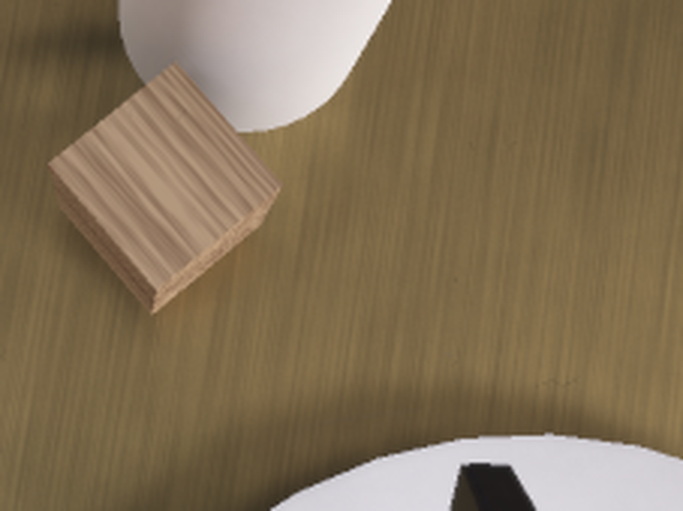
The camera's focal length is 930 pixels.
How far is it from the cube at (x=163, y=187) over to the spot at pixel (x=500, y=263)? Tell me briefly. Roughly 9.9 cm.
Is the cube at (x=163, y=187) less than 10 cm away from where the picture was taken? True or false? false
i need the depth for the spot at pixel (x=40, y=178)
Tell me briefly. The camera is 23.8 cm from the spot at pixel (x=40, y=178).
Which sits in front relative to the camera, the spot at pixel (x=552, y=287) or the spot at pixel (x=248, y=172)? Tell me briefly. Should be the spot at pixel (x=248, y=172).
